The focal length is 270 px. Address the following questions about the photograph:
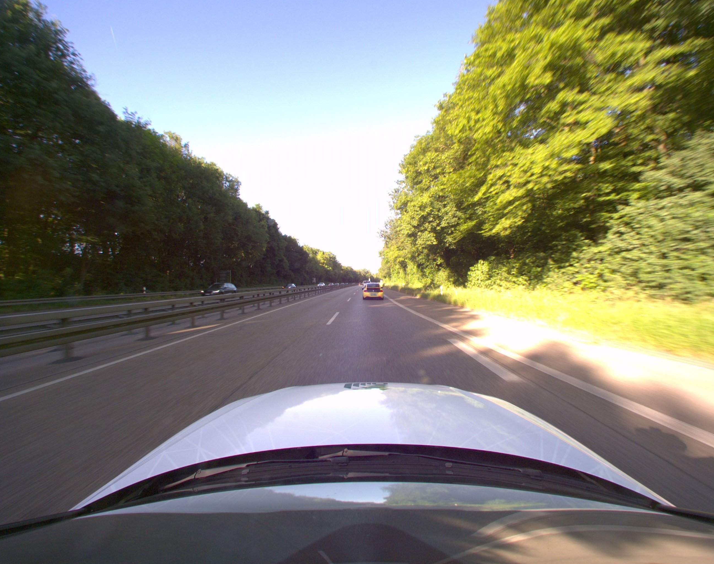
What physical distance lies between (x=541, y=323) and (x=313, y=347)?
7.84 metres

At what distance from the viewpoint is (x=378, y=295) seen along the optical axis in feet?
71.3

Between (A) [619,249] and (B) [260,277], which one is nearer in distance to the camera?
(A) [619,249]

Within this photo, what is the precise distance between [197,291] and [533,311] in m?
35.6

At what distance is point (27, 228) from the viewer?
20548 millimetres

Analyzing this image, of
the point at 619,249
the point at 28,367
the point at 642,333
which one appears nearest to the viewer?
the point at 28,367

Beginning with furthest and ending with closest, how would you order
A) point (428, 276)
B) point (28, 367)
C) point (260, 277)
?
point (260, 277) > point (428, 276) > point (28, 367)

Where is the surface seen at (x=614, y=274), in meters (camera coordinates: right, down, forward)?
(9.91, -0.29, 10.12)

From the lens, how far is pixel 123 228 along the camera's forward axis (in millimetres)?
21602

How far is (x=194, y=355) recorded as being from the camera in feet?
19.1

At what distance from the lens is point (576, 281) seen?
13.0 metres

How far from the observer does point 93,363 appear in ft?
17.5

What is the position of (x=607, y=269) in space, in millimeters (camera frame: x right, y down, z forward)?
(9874, -475, 10376)

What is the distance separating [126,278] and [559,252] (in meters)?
37.0

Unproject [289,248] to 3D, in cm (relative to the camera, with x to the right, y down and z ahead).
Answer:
(-1926, -943, 7744)

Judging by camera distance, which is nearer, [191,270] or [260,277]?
[191,270]

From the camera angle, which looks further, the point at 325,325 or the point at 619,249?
the point at 619,249

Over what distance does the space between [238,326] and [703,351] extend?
1148cm

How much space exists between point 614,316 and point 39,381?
11.8m

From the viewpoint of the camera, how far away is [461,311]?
43.2 feet

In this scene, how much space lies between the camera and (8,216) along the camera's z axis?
19245 millimetres

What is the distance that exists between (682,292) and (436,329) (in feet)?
22.6

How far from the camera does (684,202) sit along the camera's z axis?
817 cm
